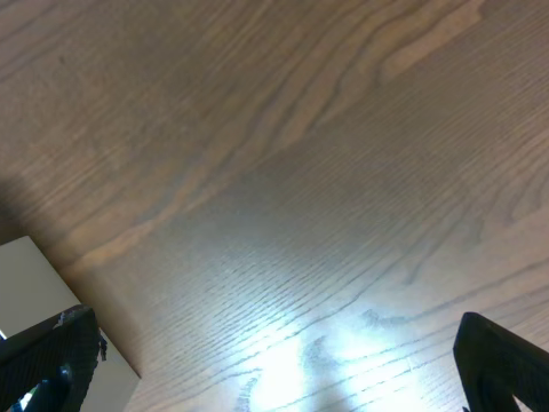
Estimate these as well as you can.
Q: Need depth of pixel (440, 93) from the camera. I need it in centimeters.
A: 33.4 cm.
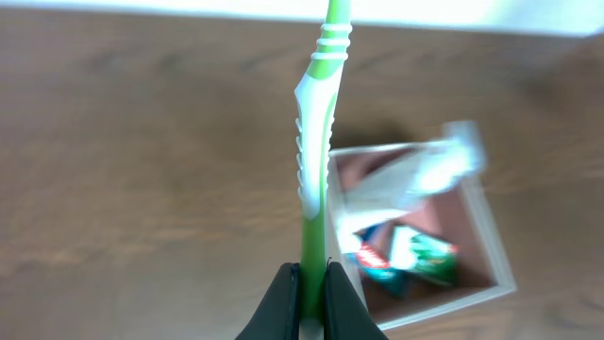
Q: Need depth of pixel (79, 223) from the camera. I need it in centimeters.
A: 34.9 cm.
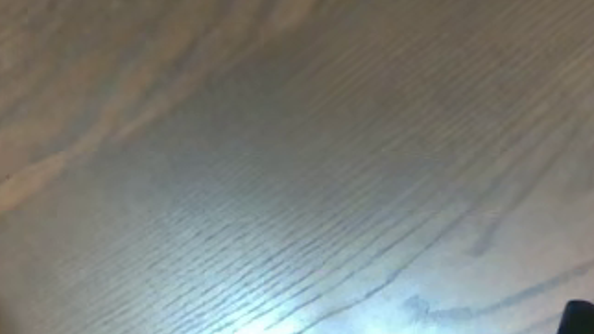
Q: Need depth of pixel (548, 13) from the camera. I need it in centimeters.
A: 34.5 cm.
